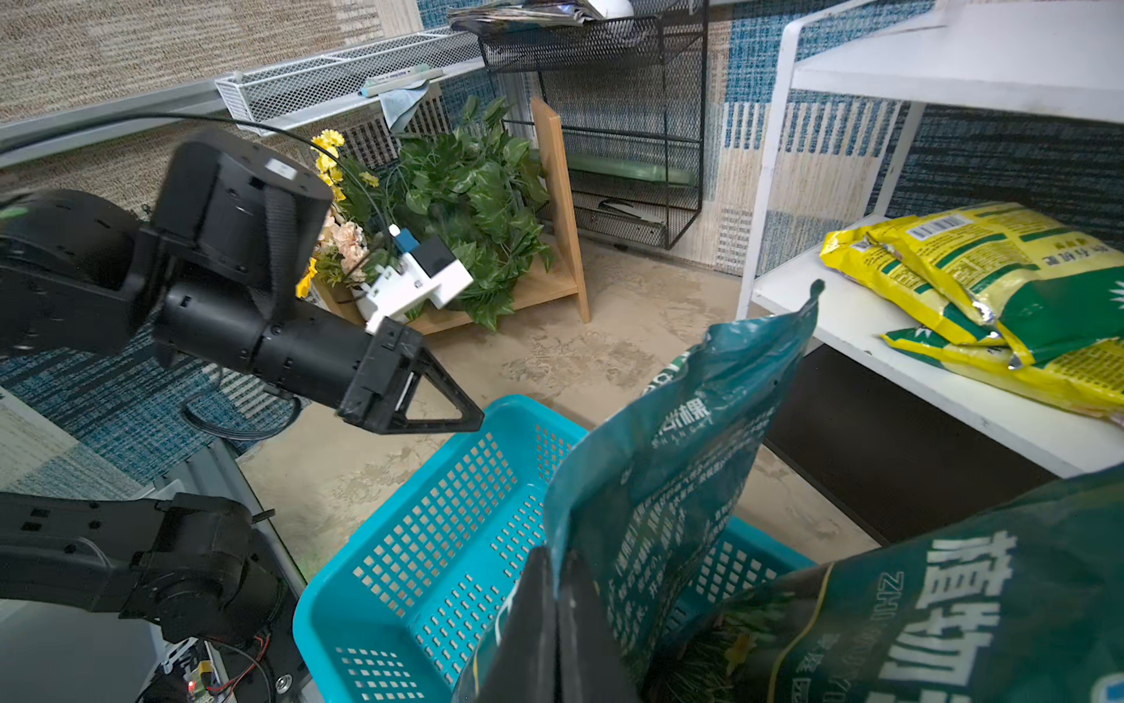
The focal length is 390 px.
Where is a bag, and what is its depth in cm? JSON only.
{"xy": [852, 255], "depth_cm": 35.9}
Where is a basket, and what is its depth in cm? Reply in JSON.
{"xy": [396, 611], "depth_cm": 37.4}
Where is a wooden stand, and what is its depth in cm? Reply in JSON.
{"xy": [540, 286], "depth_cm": 64.6}
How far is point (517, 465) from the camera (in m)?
0.456
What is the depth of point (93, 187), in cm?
44.2
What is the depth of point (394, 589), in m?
0.371
